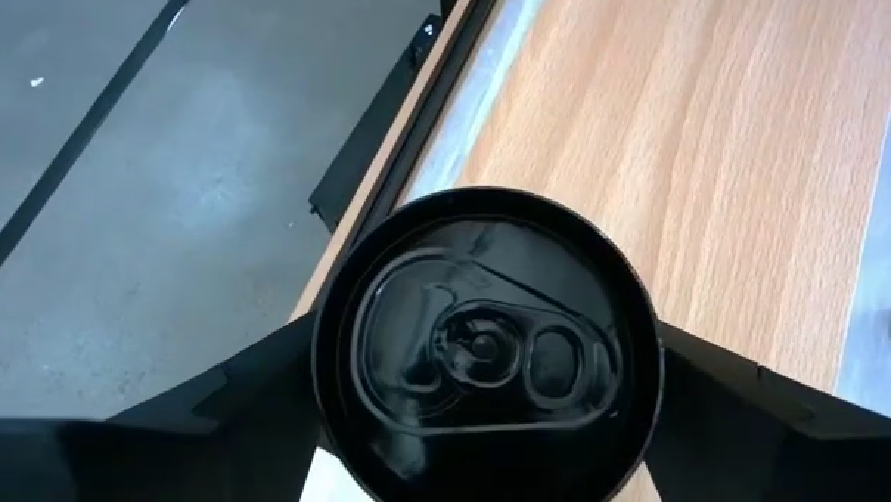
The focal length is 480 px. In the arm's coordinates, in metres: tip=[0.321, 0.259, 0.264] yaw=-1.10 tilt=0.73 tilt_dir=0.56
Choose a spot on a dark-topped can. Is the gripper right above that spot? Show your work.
Dark-topped can: pixel (486, 346)
Spot straight below the gripper: (467, 324)
Error right in the picture ≈ 0.003 m
Error up in the picture ≈ -0.010 m
Picture right, in the arm's axes = (cos(yaw), sin(yaw)) = (cos(-1.10), sin(-1.10)) = (0.454, -0.891)
Picture up, in the arm's axes = (-sin(yaw), cos(yaw)) = (0.891, 0.454)
Move = error right × picture right + error up × picture up = 0.003 × (0.454, -0.891) + (-0.010) × (0.891, 0.454) = (-0.008, -0.007) m
New position = tip + move = (0.321, 0.259) + (-0.008, -0.007) = (0.313, 0.252) m
Distance to move = √((-0.008)² + (-0.007)²) = 0.011 m
Lined up (within 0.02 m)? 0.011 < 0.02, so yes
